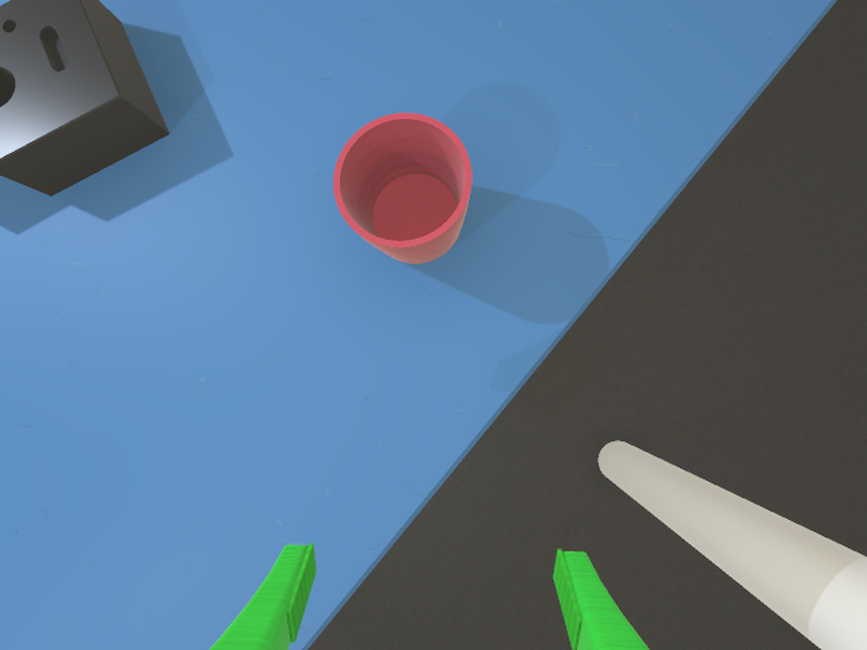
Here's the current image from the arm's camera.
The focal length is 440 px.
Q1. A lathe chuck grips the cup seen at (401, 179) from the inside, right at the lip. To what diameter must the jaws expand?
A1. 4 cm

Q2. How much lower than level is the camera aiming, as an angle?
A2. 82°

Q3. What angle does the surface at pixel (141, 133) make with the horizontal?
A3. 90°

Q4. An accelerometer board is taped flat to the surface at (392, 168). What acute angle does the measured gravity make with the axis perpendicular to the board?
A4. 83°

